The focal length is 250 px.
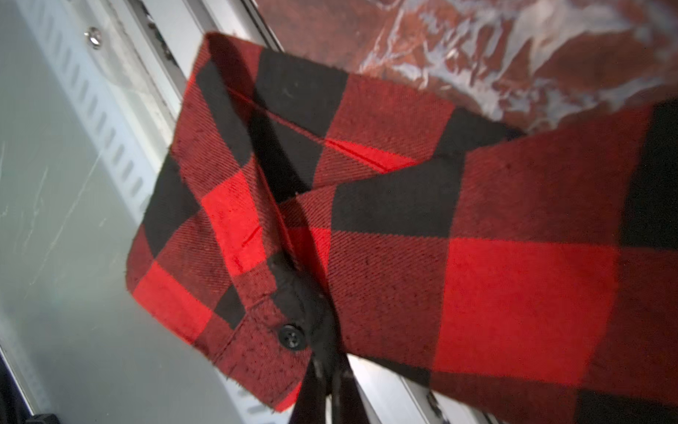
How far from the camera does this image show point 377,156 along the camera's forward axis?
0.09 metres

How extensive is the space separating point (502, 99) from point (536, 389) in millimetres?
85

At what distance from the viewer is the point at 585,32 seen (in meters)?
0.07

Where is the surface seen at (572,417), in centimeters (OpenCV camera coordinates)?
(7.1, 5.9, 8.0)

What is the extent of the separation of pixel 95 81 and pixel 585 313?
0.24m

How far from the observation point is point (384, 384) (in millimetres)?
108

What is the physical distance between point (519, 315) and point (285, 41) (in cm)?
12.2

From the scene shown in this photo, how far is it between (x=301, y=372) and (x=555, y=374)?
0.09 meters

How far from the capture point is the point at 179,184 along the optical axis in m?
0.10

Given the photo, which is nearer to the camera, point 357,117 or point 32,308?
point 357,117

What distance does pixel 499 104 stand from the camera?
7.8 centimetres

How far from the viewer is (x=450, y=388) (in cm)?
9.2

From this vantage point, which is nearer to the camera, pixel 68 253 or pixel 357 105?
pixel 357 105

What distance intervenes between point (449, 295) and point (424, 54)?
0.07 metres

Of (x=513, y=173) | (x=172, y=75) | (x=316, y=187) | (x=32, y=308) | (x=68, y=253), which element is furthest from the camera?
(x=32, y=308)

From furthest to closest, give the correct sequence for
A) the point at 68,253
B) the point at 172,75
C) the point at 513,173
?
the point at 68,253 > the point at 172,75 > the point at 513,173

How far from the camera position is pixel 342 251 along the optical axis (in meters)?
0.09

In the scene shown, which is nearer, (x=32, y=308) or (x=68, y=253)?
(x=68, y=253)

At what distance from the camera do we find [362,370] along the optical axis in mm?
111

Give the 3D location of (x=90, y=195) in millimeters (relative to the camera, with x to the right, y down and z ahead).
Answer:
(-172, -11, 163)

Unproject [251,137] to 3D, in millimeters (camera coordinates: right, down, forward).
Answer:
(-37, -29, 102)

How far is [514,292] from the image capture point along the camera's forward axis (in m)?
0.08

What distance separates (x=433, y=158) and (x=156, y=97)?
13.8cm
